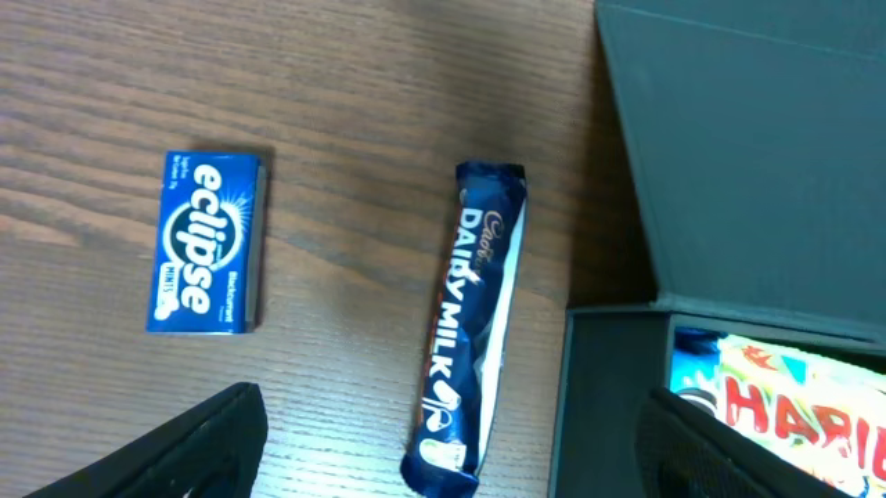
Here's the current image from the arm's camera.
<question>For alignment with the blue Dairy Milk bar, what lateral step should the arm take? Answer in cm.</question>
<answer>1cm to the right</answer>
<question>Depth to the blue Dairy Milk bar, please. Answer in cm.</question>
<answer>about 19cm</answer>
<question>Quick one: depth of the blue Eclipse mint box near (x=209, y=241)? Answer in cm.</question>
<answer>about 18cm</answer>
<question>Does the blue Eclipse mint box appear on the right-hand side relative to the gripper? Write 1 for yes and 0 for no.</question>
<answer>0</answer>
